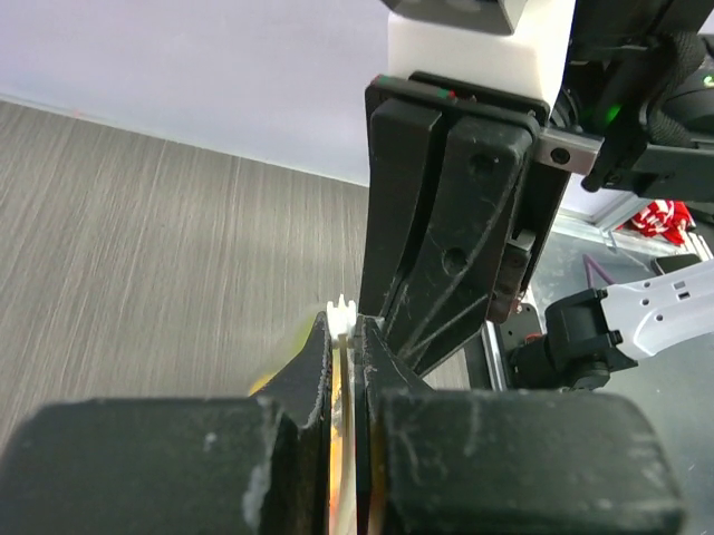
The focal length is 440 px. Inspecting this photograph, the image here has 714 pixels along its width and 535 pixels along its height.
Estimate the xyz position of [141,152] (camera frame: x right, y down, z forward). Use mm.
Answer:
(-254, -138, 510)

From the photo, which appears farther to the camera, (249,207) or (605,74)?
(249,207)

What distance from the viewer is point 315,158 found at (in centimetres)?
59.9

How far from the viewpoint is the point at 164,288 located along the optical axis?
0.436m

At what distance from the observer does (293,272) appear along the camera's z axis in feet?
1.647

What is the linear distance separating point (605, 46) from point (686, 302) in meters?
0.297

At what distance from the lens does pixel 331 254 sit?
1.752 ft

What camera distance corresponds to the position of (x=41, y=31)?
1.503 feet

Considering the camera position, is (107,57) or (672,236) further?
(672,236)

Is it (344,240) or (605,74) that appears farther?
(344,240)

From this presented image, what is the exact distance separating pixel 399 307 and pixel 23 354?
1.195 feet

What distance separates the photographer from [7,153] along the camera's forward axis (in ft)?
1.471

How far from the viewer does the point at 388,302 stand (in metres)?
0.162

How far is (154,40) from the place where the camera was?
470mm

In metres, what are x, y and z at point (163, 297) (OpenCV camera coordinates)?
(-0.192, 0.027, 0.431)

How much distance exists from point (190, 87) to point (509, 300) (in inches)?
18.87

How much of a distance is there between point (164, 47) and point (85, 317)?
301 millimetres
